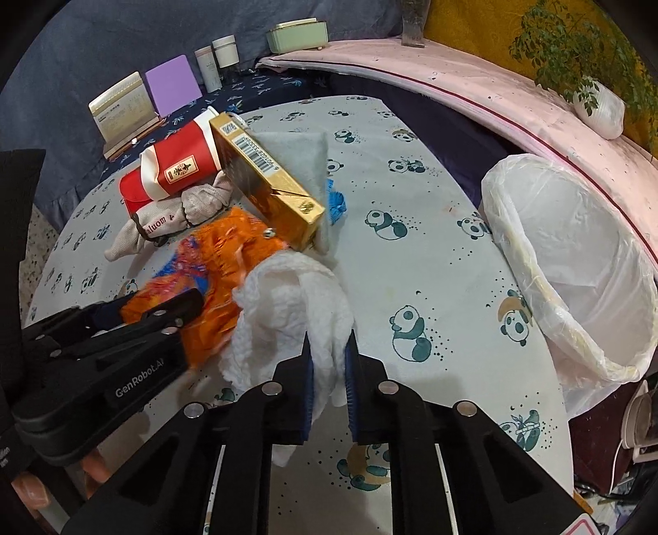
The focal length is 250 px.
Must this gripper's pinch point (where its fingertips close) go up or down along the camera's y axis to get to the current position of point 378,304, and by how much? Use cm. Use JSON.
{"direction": "up", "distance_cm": 2.1}

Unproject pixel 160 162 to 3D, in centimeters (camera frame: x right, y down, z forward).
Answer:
(-14.2, -9.5, 16.2)

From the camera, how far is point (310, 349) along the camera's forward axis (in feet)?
0.335

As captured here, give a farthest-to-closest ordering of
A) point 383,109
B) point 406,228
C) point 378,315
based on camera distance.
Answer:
point 383,109, point 406,228, point 378,315

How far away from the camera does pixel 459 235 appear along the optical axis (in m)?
0.163

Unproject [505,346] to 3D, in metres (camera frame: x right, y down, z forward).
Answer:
(0.101, 0.040, 0.118)

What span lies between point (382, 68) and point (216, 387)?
1.728ft

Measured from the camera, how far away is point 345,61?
1.332 feet

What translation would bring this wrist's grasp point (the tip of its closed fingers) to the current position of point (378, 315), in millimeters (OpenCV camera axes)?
(26, -15, 12)

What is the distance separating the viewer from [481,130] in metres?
0.358

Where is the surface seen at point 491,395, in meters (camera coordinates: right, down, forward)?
(0.086, 0.064, 0.106)

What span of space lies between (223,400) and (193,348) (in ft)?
0.111

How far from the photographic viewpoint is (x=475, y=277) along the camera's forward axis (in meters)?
0.144

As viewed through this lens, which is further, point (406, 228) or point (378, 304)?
point (406, 228)

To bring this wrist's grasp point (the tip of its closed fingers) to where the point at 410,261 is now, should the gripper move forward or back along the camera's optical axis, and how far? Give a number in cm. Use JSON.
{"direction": "forward", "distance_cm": 2.8}

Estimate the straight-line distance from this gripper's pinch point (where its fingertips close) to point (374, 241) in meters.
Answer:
0.077

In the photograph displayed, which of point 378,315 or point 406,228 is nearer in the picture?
point 378,315

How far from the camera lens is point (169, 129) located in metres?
0.489

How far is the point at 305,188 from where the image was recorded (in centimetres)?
12.3

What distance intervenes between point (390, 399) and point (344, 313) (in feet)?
0.155

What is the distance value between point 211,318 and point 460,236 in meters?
0.170

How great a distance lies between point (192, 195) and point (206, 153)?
3.9 centimetres

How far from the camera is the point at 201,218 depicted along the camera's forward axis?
19.6 centimetres

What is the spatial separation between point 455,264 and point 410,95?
1.713ft

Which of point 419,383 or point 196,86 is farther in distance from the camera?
point 196,86

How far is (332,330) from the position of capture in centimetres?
10.6

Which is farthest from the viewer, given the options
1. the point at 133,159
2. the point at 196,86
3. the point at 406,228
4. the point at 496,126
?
the point at 196,86
